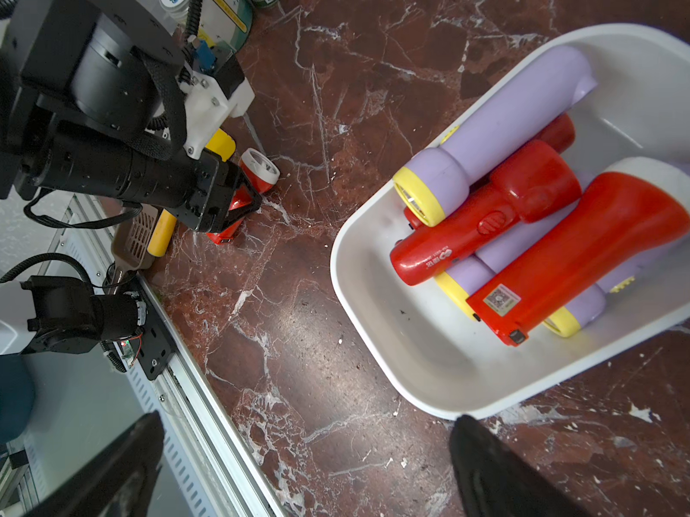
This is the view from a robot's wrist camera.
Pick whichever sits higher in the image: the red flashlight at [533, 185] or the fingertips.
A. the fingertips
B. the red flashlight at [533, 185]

B

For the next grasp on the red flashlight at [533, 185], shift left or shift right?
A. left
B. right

B

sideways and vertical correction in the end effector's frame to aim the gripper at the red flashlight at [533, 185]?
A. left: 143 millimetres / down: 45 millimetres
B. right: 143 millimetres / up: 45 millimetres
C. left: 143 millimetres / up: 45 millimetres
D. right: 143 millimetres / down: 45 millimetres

B

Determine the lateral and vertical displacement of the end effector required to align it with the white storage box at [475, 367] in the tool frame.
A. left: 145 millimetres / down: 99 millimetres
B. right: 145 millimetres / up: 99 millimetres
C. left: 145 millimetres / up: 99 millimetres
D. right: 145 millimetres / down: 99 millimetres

D

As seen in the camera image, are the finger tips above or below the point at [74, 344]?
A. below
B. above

A

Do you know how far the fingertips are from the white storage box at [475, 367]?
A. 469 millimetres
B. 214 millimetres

B

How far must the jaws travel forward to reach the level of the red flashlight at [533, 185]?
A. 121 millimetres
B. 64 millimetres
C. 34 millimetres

A

